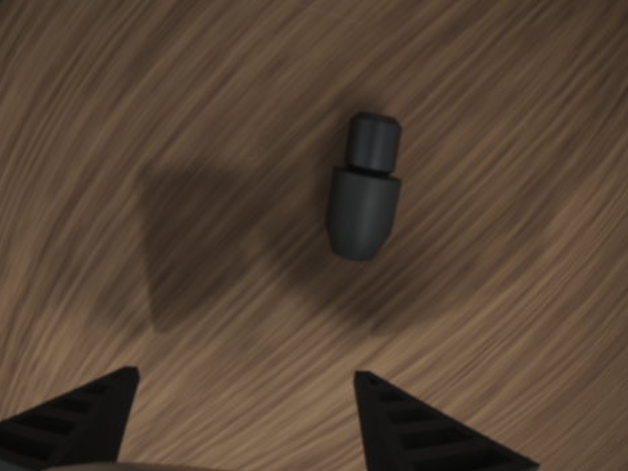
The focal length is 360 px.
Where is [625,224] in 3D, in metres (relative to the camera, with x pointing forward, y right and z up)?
(0.103, 0.124, 0.007)

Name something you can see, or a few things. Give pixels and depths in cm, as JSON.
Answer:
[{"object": "plug", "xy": [360, 196], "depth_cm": 7.6}]

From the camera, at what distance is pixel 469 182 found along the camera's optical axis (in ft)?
0.307

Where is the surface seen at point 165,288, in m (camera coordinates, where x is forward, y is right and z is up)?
(0.096, -0.043, -0.015)

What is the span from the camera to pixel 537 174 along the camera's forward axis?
0.094 metres

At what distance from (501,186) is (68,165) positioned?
12.4 centimetres

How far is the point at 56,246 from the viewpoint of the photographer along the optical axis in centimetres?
8.9

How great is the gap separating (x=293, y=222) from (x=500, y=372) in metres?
0.099

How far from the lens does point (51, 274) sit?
3.60 inches

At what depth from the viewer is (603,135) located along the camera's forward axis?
0.092 m

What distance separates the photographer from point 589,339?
0.119 meters

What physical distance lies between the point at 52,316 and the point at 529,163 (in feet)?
0.531

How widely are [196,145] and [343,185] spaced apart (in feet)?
0.127

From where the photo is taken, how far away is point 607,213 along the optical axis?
0.101 m

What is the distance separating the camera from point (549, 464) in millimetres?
151
